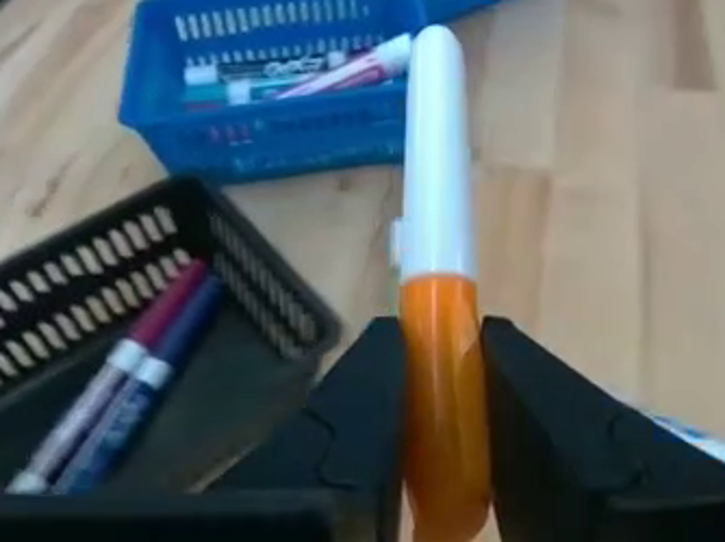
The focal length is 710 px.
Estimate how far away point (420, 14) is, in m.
0.365
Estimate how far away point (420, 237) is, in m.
0.110
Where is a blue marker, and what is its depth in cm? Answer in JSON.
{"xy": [137, 399], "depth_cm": 27.1}
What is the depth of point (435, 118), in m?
0.125
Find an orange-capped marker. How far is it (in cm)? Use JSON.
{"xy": [435, 246], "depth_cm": 10.8}
